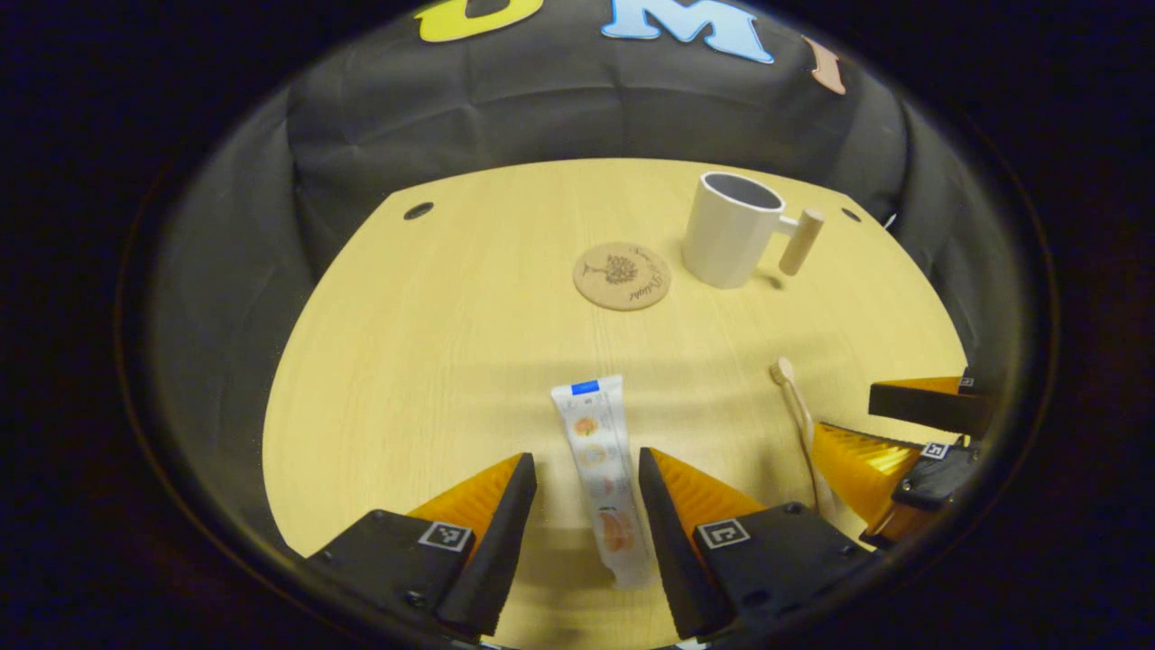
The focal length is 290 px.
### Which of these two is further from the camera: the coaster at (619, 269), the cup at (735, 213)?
the coaster

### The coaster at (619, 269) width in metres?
0.097 m

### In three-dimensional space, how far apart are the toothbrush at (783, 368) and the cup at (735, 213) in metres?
0.150 m

